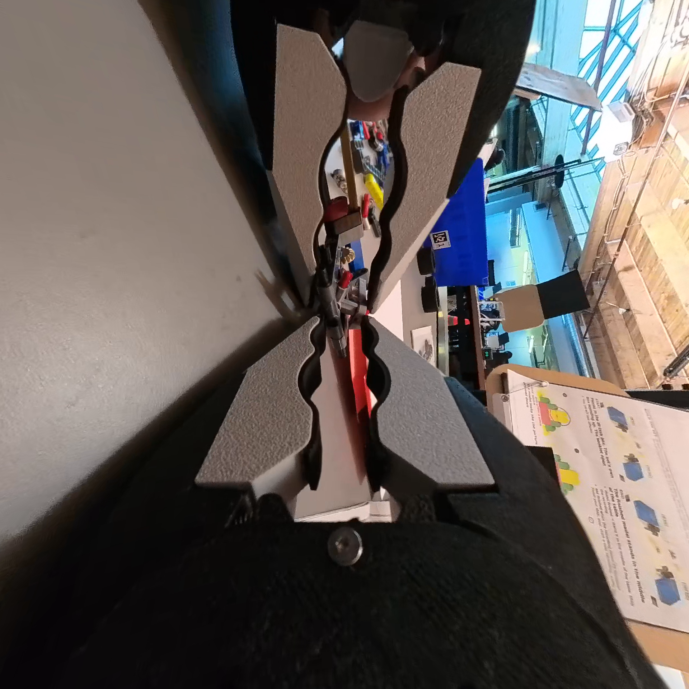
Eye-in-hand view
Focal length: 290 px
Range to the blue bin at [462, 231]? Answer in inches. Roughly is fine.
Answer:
19 in
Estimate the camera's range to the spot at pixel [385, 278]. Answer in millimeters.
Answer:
137 mm
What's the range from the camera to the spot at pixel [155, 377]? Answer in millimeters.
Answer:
83 mm
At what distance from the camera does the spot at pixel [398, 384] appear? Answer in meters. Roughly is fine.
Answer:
0.09 m
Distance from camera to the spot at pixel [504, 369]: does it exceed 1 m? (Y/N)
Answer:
N
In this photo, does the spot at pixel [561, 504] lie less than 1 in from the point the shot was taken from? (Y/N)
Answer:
N
